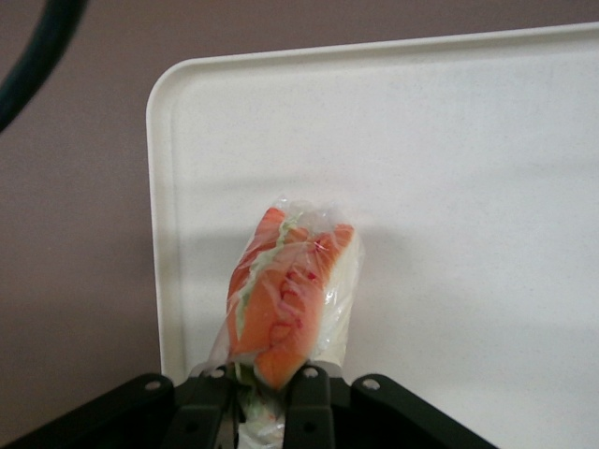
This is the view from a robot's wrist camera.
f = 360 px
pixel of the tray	<486, 187>
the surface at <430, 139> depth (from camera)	20.8 cm
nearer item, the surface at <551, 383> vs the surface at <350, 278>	the surface at <350, 278>
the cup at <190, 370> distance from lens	cup not found
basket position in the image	basket not visible
